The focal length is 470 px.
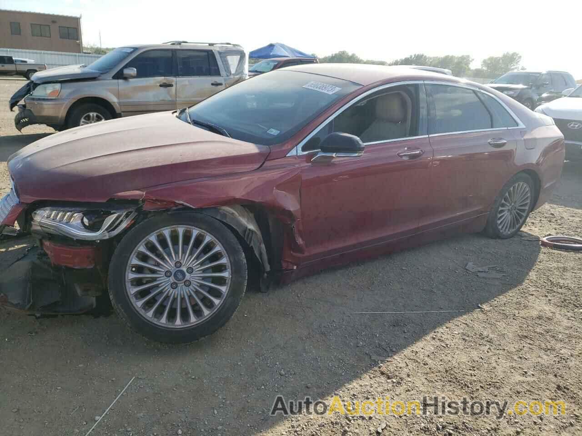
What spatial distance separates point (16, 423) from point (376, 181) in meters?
2.71

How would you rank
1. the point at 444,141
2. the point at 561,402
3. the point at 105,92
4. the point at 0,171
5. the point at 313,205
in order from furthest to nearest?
the point at 105,92, the point at 0,171, the point at 444,141, the point at 313,205, the point at 561,402

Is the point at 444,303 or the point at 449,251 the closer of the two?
the point at 444,303

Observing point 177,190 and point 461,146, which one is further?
point 461,146

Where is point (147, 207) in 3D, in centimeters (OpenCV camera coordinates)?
(-83, -6, 269)

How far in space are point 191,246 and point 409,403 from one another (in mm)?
1546

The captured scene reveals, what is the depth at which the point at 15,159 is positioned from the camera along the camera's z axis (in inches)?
125

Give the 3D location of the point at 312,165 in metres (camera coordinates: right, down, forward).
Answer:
(0.15, -0.36, 3.24)

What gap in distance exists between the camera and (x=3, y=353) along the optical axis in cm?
275

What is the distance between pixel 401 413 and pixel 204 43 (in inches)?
337

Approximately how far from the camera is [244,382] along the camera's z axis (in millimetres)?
2670

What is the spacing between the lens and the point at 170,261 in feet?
9.20

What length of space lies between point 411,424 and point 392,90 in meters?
2.50

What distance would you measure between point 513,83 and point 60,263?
17272mm

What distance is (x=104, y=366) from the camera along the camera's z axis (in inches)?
107

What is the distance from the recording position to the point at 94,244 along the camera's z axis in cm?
269

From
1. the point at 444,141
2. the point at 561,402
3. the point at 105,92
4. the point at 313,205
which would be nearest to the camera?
the point at 561,402

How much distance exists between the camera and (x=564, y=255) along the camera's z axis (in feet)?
15.6

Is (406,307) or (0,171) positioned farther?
(0,171)

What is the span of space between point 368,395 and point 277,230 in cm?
121

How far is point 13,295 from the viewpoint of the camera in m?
2.86

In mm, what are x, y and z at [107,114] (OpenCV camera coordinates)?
(-3331, -1873, 8453)

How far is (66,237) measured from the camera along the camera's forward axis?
8.84ft
